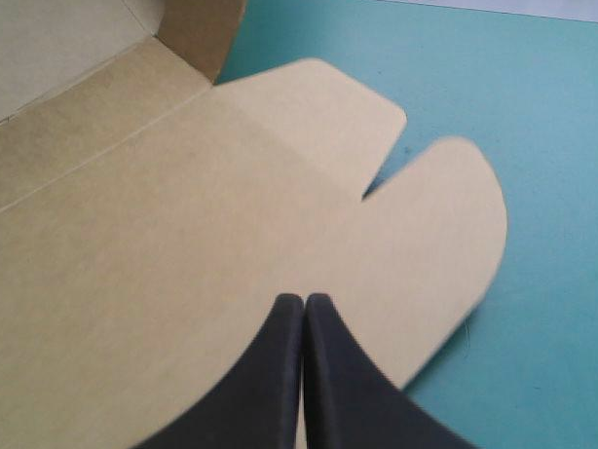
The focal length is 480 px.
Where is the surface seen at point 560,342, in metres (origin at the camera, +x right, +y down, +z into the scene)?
(0.163, 0.073, 0.308)

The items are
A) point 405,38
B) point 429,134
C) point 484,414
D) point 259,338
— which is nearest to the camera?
point 259,338

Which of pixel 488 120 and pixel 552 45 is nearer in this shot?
pixel 488 120

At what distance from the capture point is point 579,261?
355 millimetres

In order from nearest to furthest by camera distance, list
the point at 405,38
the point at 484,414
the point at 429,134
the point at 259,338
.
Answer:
the point at 259,338 < the point at 484,414 < the point at 429,134 < the point at 405,38

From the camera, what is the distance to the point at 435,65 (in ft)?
1.812

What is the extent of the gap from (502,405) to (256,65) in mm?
407

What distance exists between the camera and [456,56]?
1.869ft

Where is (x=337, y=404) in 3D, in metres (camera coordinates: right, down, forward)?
(0.006, 0.027, 0.074)

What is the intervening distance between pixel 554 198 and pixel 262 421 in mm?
399

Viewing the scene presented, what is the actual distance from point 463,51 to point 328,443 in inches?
23.69

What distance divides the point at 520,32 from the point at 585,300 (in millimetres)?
430

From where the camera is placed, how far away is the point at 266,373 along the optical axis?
83mm

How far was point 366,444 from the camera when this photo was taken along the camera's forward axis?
0.063 metres

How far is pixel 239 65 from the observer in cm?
52.5

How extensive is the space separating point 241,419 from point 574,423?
0.272 meters

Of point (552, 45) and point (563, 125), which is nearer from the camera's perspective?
point (563, 125)

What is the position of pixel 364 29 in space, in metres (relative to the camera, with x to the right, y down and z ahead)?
(0.084, -0.250, 0.608)

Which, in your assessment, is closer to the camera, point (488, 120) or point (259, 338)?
point (259, 338)

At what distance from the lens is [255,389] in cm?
7.8

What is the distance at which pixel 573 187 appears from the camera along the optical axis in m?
0.411

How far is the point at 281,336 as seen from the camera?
9.6 cm

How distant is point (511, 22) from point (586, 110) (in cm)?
21.3
